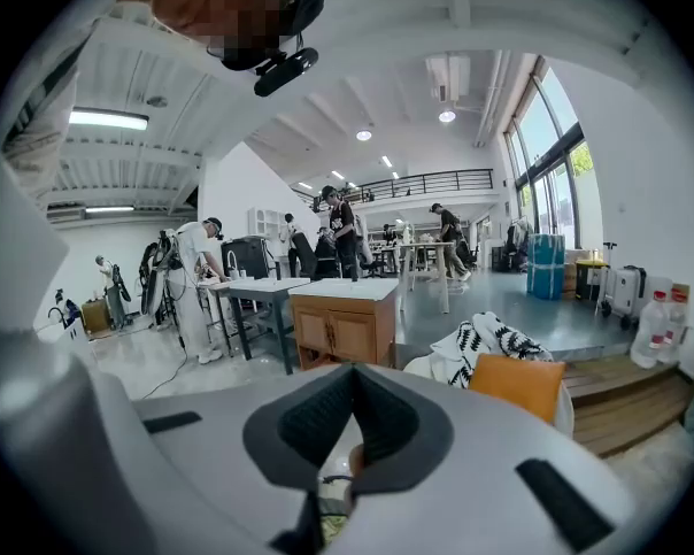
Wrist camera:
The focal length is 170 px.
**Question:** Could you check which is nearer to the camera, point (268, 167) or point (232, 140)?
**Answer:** point (232, 140)

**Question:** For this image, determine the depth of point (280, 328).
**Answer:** 121 centimeters

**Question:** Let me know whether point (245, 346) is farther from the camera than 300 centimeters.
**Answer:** no

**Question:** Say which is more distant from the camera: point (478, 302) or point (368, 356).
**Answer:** point (478, 302)

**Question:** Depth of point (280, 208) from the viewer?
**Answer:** 443 centimeters

